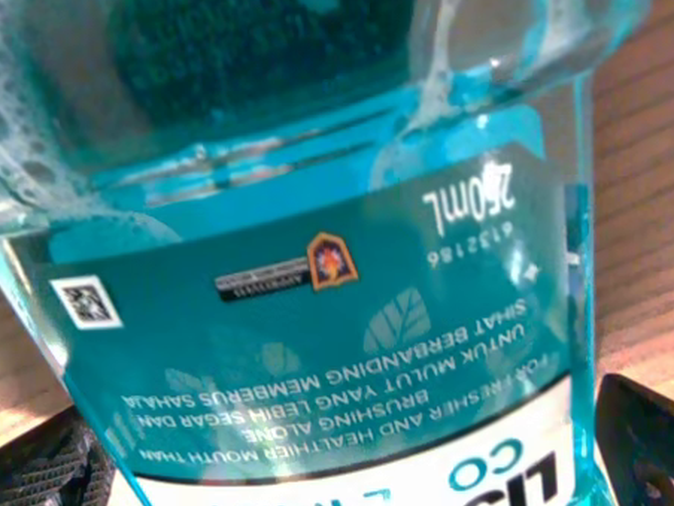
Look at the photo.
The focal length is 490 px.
* **the spot at pixel (603, 302) camera distance:** 0.087 metres
* **the spot at pixel (21, 396) distance from the spot at pixel (20, 479):** 0.023 metres
* **distance camera to the spot at pixel (451, 151):** 0.039 metres
